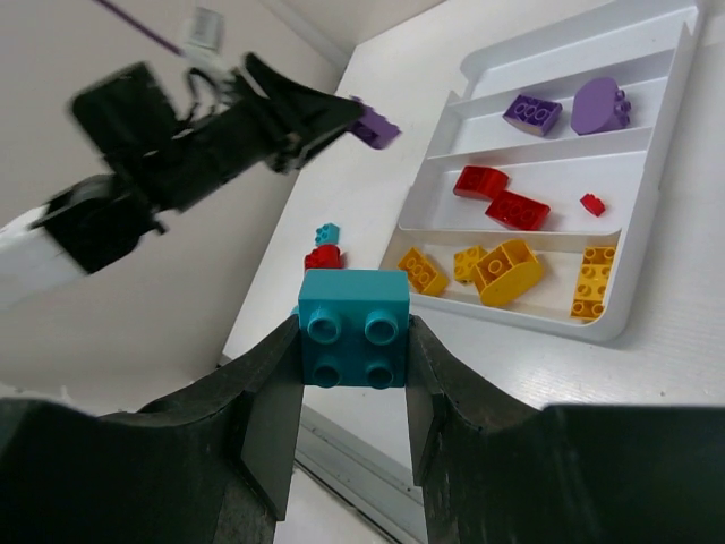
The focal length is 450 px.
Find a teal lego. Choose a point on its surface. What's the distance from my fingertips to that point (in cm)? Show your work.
Where the fingertips would meet: at (354, 326), depth ≈ 14.9 cm
Teal lego: at (354, 311), depth ≈ 12.8 cm
Ahead = object depth − fingertip depth = 12.8 − 14.9 = -2.1 cm
Right of the fingertips ≈ 0.1 cm
Down from the fingertips ≈ -0.7 cm
Distance = √(ahead² + right² + down²) = √((-2.1)² + 0.1² + (-0.7)²) = 2.2 cm
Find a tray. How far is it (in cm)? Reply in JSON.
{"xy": [640, 42], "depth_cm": 43.9}
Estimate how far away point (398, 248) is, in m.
0.535
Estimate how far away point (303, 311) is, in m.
0.128
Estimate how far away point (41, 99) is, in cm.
68.7
